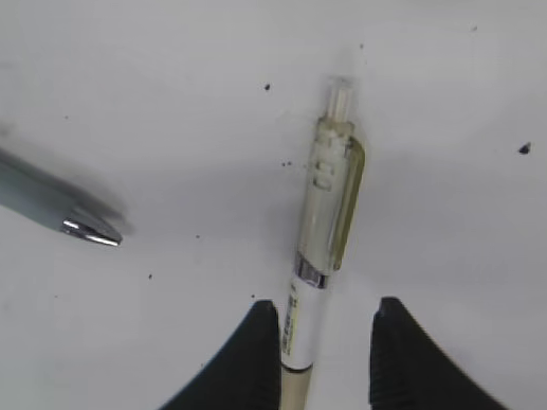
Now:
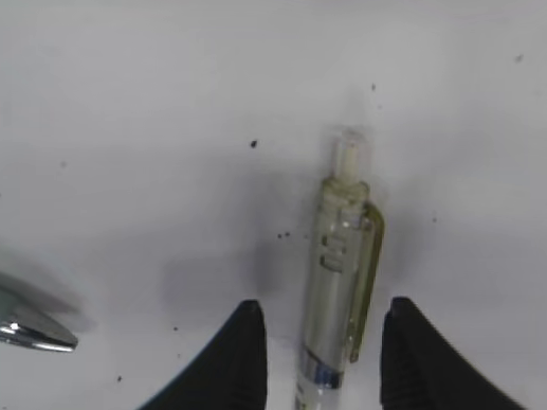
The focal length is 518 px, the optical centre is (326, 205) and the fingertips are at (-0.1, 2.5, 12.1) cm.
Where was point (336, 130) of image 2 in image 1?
[331, 79]
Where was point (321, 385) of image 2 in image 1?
[310, 283]
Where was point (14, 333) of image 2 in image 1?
[74, 226]
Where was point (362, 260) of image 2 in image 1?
[347, 184]
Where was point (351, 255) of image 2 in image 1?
[338, 178]
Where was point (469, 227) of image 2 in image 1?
[432, 163]
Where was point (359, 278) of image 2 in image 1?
[343, 199]
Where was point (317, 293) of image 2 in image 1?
[309, 208]
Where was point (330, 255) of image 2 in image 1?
[322, 177]
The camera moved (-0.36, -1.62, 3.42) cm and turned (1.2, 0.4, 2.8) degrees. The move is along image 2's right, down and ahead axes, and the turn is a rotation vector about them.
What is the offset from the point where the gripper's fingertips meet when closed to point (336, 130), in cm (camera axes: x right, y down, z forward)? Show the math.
Match in image 1: (331, 79)
Lens distortion: small
Corrected for the turn = (331, 79) rotated by (-1.2, -0.4, -2.8) degrees = (322, 90)
Parallax in y = 90 - 130 = -40 px
Pixels from centre = 90 - 205 = -115 px
Depth = (focal length * move down - pixels from centre * move ahead) / parallax = (518 * (-1.62) - (-115) * 3.42) / (-40) = (-839.16 - (-393.3)) / (-40) = -445.86 / (-40) = 11.1 cm
Right of the camera = (x - centre x) * depth / focal length = (336 - 326) * 11.1 / 518 = 0.2 cm
Down from the camera = (y - centre y) * depth / focal length = (130 - 205) * 11.1 / 518 = -1.6 cm
From the fingertips = (right, down, depth) - fingertips = (0.2, -1.6, 11.1) - (-0.1, 2.5, 12.1) = (0.3, -4.1, -1.0) cm
Between the fingers? no
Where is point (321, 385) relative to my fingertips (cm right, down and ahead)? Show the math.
Match in image 1: (310, 283)
Lens distortion: small
Corrected for the turn = (310, 283) rotated by (-1.2, -0.4, -2.8) degrees = (310, 295)
Parallax in y = 295 - 385 = -90 px
Pixels from centre = 295 - 205 = 90 px
Depth = (focal length * move down - pixels from centre * move ahead) / parallax = (518 * (-1.62) - 90 * 3.42) / (-90) = (-839.16 - 307.8) / (-90) = -1146.96 / (-90) = 12.7 cm
Right of the camera = (x - centre x) * depth / focal length = (321 - 326) * 12.7 / 518 = -0.1 cm
Down from the camera = (y - centre y) * depth / focal length = (385 - 205) * 12.7 / 518 = 4.4 cm
From the fingertips = (right, down, depth) - fingertips = (-0.1, 4.4, 12.7) - (-0.1, 2.5, 12.1) = (0.0, 1.9, 0.6) cm
Between the fingers? no
